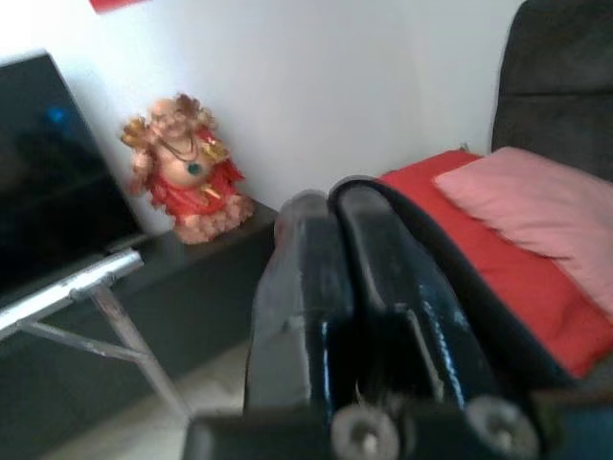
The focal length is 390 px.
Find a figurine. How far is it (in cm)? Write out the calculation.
Pixel: (182, 163)
Edges: (150, 108), (213, 238)
Span in pixels = √((213 − 150)² + (238 − 108)²) = 144 px
True span ≈ 38.5 cm
Distance from the camera = focal length × true span / span in pixels = 390 × 38.5 / 144 = 104.3 cm
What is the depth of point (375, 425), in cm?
6.1
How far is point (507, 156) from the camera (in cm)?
100.0
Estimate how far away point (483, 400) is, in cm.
6.6
